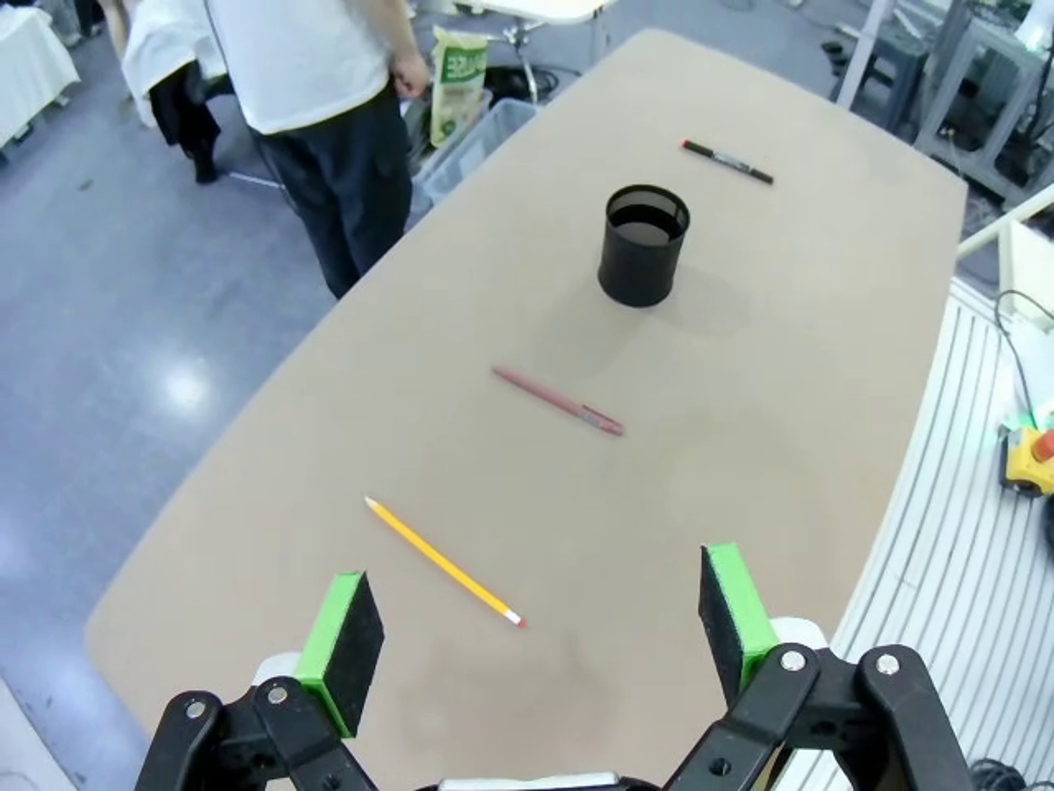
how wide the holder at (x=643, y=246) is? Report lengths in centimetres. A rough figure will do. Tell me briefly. In reality, the holder at (x=643, y=246) is 8 centimetres wide.
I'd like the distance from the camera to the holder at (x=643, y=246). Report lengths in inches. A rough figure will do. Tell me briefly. From the viewpoint of this photo, the holder at (x=643, y=246) is 21 inches away.
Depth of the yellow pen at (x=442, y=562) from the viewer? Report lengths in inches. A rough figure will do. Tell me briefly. The yellow pen at (x=442, y=562) sits 20 inches from the camera.
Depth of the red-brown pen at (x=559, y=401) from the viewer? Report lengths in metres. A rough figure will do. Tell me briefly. The depth of the red-brown pen at (x=559, y=401) is 0.57 metres.
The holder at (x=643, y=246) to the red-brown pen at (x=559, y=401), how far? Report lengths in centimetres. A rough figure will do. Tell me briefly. Straight-line distance, the holder at (x=643, y=246) to the red-brown pen at (x=559, y=401): 17 centimetres.
